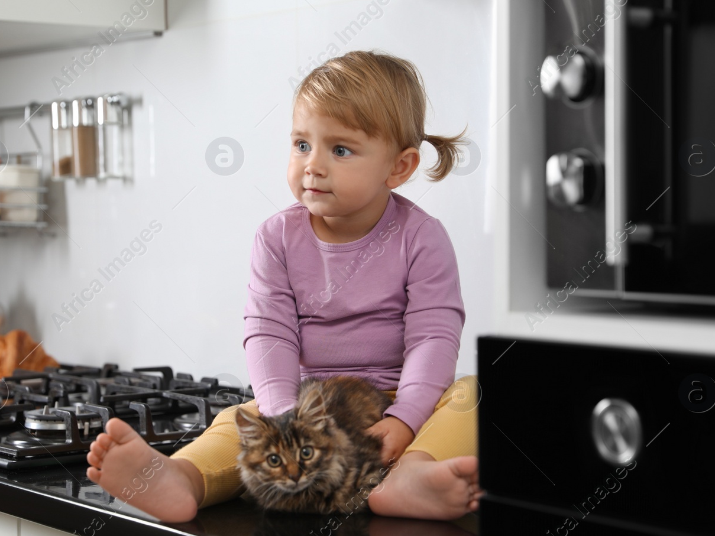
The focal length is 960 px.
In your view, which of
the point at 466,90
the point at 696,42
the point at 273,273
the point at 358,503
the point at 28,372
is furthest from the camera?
the point at 28,372

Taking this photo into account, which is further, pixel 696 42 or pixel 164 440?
pixel 164 440

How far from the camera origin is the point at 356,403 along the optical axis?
39.9 inches

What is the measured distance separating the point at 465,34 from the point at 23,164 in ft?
3.68

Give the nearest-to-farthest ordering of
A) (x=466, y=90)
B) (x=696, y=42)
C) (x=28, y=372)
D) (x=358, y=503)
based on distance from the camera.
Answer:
(x=696, y=42), (x=358, y=503), (x=466, y=90), (x=28, y=372)

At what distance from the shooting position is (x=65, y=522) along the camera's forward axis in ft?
3.29

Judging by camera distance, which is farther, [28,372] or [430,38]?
[28,372]

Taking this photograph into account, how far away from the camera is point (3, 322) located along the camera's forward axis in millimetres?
2101

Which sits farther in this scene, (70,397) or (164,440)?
(70,397)

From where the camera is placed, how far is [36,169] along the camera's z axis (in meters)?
1.98

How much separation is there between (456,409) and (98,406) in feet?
1.75

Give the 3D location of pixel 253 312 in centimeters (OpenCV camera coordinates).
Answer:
(-12, 5, 113)

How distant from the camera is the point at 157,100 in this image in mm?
1788

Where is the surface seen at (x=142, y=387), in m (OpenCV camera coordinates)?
(-0.35, 0.19, 1.55)

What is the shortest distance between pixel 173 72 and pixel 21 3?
0.30 metres

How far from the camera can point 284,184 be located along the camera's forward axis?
5.19ft

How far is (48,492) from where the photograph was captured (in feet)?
3.38

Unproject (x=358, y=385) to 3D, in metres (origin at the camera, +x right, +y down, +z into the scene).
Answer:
(0.00, 0.13, 1.04)

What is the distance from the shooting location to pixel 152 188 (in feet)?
5.95

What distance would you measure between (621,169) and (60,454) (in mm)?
813

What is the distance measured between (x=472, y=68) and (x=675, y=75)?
2.30 ft

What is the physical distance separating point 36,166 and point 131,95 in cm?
33

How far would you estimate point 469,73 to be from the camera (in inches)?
52.9
